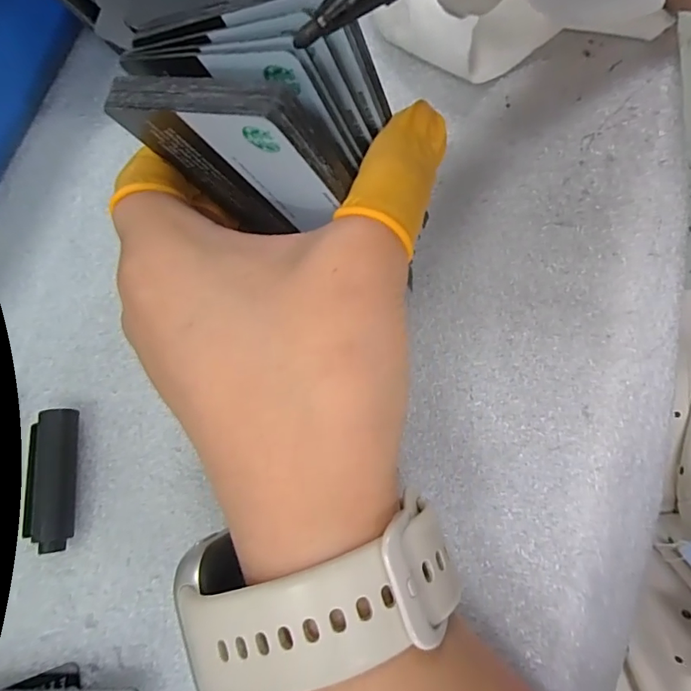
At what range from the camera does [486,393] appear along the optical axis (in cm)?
16.4

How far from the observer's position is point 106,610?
0.495 feet

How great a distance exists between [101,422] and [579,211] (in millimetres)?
193

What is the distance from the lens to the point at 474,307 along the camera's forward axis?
174mm

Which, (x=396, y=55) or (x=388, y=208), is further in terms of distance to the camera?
(x=396, y=55)

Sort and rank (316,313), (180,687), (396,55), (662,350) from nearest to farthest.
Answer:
(316,313)
(180,687)
(662,350)
(396,55)

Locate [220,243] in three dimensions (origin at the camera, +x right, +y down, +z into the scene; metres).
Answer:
(-0.029, -0.024, 0.110)

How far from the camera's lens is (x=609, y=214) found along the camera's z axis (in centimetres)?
18.0

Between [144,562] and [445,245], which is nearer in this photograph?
[144,562]

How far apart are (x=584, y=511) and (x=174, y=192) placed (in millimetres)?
155

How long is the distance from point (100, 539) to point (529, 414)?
0.149 meters

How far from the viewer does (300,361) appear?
0.316 feet

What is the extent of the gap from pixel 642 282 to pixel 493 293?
0.055 meters

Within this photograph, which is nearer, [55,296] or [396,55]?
[55,296]

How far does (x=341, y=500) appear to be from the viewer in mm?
95

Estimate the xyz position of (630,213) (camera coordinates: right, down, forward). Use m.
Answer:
(0.108, -0.050, 0.180)

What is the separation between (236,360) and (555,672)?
0.439 ft

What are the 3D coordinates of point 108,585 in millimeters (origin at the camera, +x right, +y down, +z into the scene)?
(-76, 77, 153)

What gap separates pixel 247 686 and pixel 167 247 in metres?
0.090

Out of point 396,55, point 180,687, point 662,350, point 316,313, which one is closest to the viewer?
point 316,313

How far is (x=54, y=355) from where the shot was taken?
17.8cm

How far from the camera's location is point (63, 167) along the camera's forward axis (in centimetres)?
20.0

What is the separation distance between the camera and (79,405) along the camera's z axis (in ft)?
0.561
